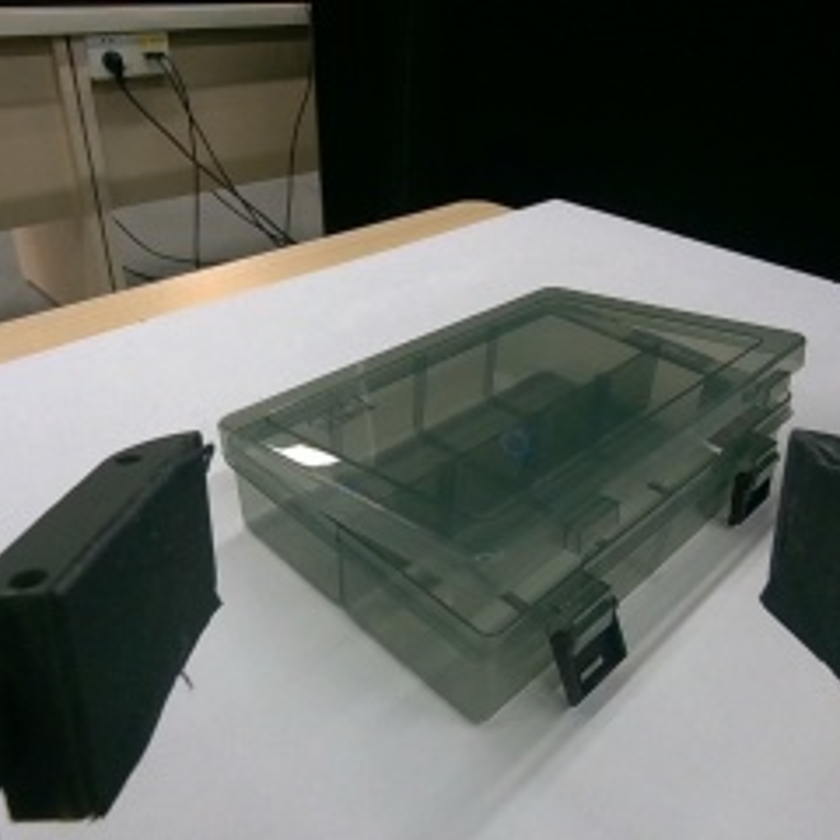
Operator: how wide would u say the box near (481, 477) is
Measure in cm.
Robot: 20.1 cm
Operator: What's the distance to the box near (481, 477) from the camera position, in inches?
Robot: 11.5 in
